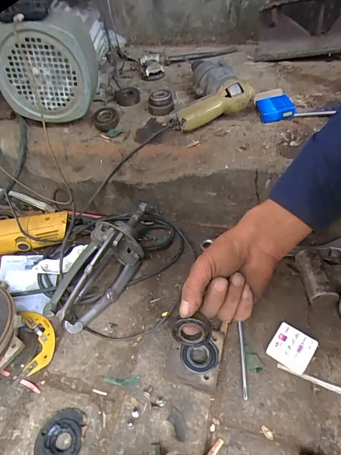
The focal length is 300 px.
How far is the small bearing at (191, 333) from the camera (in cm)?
34.9
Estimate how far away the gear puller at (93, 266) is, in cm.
50.1
